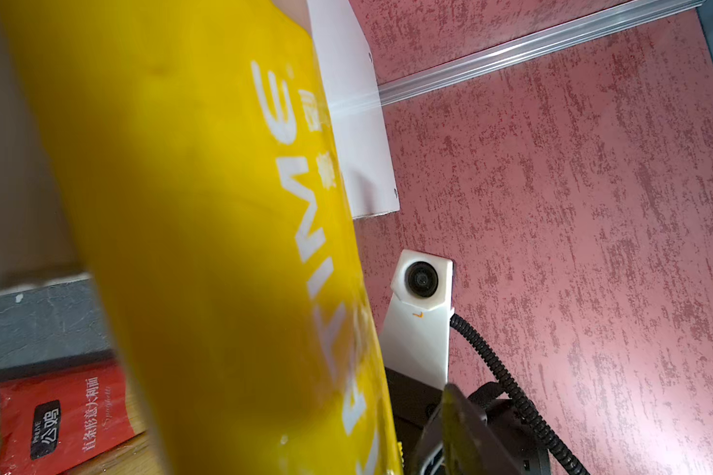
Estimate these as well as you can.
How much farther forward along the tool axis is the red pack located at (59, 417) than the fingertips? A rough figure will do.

~133 mm.

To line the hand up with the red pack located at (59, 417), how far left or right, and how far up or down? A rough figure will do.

Left: 274 mm and down: 201 mm.

